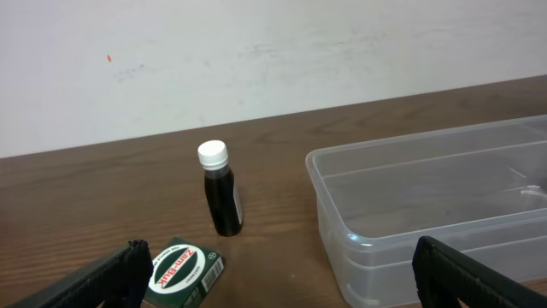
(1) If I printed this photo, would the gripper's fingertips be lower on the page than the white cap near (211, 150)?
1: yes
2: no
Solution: 1
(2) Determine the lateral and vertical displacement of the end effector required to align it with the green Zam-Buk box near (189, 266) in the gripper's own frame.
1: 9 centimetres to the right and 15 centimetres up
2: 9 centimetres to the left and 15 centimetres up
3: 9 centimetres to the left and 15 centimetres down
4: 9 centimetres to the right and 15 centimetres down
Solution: 3
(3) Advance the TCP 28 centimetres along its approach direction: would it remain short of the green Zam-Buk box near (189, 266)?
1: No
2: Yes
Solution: 1
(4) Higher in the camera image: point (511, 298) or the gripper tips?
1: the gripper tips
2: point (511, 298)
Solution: 1
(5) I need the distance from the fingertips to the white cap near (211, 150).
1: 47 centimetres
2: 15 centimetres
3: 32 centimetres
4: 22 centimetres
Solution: 4
